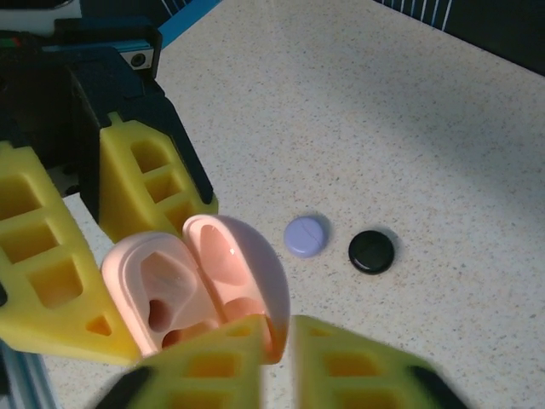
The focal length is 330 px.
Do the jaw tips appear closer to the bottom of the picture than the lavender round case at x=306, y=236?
Yes
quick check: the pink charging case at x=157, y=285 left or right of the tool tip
Left
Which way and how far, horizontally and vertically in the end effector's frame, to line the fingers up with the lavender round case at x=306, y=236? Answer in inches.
Right 1.4 inches and down 5.0 inches
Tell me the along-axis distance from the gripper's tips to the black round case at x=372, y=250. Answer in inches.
9.2 inches
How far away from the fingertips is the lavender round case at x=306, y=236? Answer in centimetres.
29.2 centimetres
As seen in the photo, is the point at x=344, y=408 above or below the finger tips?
Below
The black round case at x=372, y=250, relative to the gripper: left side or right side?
Right
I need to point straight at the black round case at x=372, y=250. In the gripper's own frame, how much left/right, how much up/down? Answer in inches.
Right 4.1 inches and down 5.0 inches
